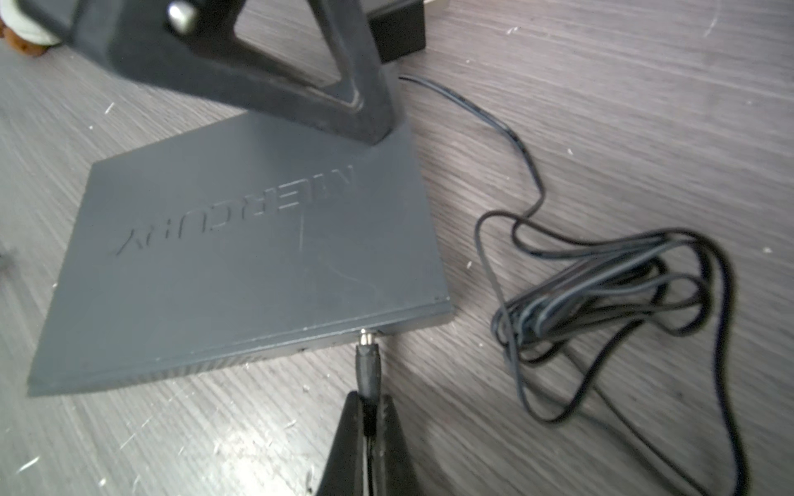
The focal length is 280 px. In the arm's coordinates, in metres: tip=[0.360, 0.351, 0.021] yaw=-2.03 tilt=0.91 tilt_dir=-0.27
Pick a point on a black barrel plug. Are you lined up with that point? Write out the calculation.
Black barrel plug: at (368, 365)
Spot straight below the gripper: (382, 407)
Offset right in the image ≈ 0.001 m
Offset up in the image ≈ 0.013 m
Image right, in the arm's axes = (cos(yaw), sin(yaw)) = (cos(-2.03), sin(-2.03)) = (-0.443, -0.896)
Image up, in the arm's axes = (-sin(yaw), cos(yaw)) = (0.896, -0.443)
Move = offset right * image right + offset up * image up = 0.001 * (-0.443, -0.896) + 0.013 * (0.896, -0.443) = (0.011, -0.007) m
Target = tip + move = (0.360, 0.351) + (0.011, -0.007) = (0.371, 0.344) m
Length of the move = sqrt(0.011^2 + (-0.007)^2) = 0.013 m
Lined up (within 0.02 m)? 0.013 < 0.02, so yes
